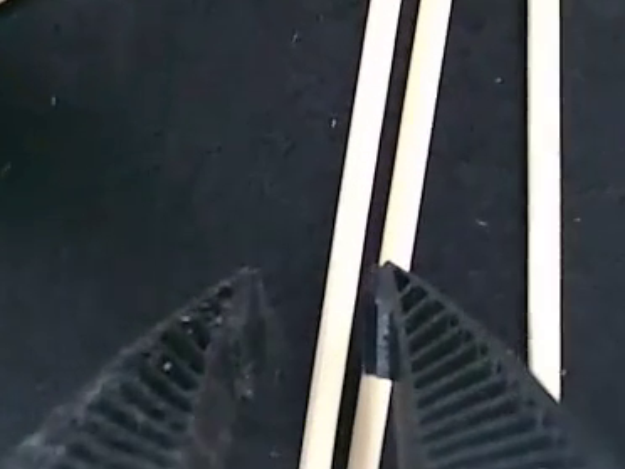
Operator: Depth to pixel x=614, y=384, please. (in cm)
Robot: approximately 14.5 centimetres
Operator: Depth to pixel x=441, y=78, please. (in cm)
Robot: approximately 14.1 centimetres
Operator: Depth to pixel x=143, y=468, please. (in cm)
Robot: approximately 9.0 centimetres
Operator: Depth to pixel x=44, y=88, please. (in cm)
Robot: approximately 13.9 centimetres
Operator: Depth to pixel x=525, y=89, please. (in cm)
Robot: approximately 14.2 centimetres
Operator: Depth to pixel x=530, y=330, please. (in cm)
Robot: approximately 14.3 centimetres
